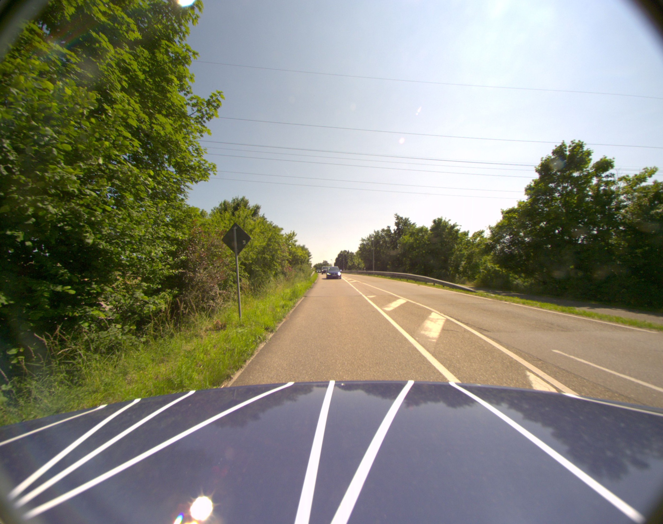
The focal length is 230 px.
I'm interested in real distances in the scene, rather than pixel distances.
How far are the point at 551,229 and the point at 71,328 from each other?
65.3 feet

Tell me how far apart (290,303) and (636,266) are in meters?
15.7

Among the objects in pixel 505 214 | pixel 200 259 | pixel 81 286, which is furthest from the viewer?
pixel 505 214

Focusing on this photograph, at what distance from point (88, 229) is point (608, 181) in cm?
2210

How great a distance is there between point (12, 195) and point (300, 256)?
28663mm

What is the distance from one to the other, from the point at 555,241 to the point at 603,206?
16.3ft

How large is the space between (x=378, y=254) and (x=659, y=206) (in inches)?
1586

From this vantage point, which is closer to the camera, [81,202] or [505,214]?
[81,202]

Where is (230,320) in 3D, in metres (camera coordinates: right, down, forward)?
(-2.55, 1.38, 5.79)

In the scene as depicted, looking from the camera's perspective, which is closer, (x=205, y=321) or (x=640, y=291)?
(x=205, y=321)

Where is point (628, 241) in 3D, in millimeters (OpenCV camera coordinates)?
(14025, -1074, 11043)

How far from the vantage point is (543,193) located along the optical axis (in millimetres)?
14416

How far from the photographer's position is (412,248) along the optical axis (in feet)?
103

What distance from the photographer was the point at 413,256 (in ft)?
105

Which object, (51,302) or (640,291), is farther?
(640,291)

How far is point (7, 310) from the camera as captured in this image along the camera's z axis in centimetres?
272

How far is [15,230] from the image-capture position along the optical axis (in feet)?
7.71

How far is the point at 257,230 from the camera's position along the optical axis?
13198 millimetres

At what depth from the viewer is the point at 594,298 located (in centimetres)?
1201

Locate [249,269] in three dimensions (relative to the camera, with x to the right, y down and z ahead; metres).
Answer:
(-3.68, 0.20, 10.28)

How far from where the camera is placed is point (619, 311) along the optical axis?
32.5ft

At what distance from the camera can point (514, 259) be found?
57.7 feet

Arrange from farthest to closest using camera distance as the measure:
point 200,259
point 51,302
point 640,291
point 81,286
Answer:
point 640,291 → point 200,259 → point 81,286 → point 51,302
